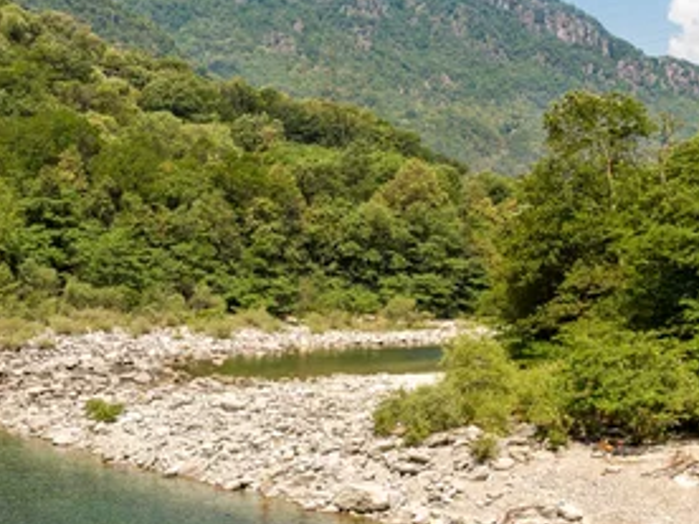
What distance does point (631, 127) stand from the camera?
42.3 metres

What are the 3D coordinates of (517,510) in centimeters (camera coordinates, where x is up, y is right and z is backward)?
(-709, 474, -2543)

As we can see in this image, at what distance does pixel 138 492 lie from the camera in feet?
89.5

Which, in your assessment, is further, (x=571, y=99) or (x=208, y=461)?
(x=571, y=99)

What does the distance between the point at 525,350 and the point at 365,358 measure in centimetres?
2343

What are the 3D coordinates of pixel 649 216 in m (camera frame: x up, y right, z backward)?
(1.65, 11.64, -37.33)

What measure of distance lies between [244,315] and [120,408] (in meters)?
39.1

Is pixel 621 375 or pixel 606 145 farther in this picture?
pixel 606 145

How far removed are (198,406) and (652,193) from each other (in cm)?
2053

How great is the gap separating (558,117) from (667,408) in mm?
17245

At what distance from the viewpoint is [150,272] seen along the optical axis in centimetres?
7394

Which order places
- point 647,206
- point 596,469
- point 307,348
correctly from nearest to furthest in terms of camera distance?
point 596,469 → point 647,206 → point 307,348

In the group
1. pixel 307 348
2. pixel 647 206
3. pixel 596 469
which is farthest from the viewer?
pixel 307 348

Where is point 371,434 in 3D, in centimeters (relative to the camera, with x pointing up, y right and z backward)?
(-641, 77, -3273)

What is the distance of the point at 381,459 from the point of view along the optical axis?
29.9m

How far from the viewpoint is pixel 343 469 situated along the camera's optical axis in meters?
29.1

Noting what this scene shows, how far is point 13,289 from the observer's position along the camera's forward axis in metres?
63.8

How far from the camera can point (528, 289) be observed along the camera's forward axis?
140 feet

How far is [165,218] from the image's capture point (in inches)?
3113

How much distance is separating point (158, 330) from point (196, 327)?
10.6 ft

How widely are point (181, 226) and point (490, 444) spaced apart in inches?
2156

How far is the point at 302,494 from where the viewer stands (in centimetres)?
2756

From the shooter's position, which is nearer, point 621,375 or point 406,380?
point 621,375
